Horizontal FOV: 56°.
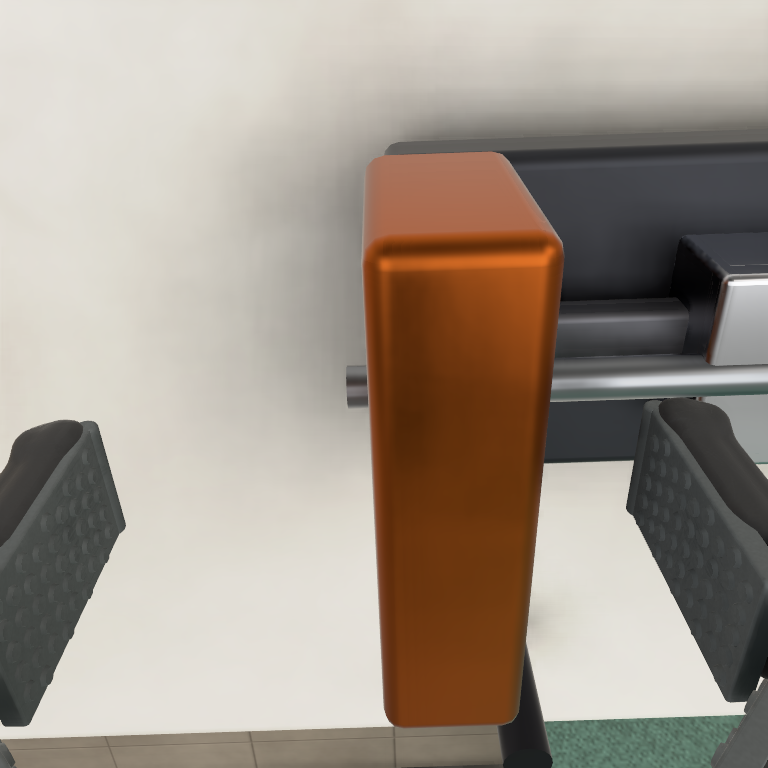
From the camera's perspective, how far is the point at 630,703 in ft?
1.029

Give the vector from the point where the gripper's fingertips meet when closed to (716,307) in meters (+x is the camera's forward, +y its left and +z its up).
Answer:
(0.020, -0.073, 0.031)

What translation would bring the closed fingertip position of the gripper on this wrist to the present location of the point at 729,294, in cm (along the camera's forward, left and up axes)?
(1.7, -7.5, 3.3)

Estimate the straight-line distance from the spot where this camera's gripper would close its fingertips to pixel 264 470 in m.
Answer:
0.119

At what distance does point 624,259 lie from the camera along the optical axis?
0.178m

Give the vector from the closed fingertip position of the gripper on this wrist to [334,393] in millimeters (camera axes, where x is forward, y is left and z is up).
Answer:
(96, 14, 12)

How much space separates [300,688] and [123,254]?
19.6 cm

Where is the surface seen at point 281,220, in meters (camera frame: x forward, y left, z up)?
(0.203, 0.029, 0.046)

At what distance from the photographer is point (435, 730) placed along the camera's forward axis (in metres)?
1.515

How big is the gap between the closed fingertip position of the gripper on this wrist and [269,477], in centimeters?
12.0

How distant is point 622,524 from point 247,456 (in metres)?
0.135

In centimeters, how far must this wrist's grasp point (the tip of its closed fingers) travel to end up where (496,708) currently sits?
5.6

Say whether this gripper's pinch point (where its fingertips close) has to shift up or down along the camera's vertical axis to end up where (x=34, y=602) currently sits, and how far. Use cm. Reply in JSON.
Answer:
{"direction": "down", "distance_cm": 1.7}

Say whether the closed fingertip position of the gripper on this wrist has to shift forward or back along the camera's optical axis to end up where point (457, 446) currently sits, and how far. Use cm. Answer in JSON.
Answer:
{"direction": "back", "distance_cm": 2.4}

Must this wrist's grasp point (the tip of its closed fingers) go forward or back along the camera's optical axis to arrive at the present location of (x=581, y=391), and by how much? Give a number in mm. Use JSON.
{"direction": "forward", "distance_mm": 27}

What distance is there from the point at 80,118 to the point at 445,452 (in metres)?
0.141

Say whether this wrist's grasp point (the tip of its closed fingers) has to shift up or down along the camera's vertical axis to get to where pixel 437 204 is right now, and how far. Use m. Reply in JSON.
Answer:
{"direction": "up", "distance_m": 0.041}

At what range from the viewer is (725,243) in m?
0.168

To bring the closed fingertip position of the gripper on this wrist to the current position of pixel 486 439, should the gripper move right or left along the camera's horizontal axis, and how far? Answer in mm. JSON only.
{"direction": "right", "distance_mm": 18}

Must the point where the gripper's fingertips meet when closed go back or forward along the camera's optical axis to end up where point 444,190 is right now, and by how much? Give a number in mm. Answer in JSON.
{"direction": "back", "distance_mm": 21}
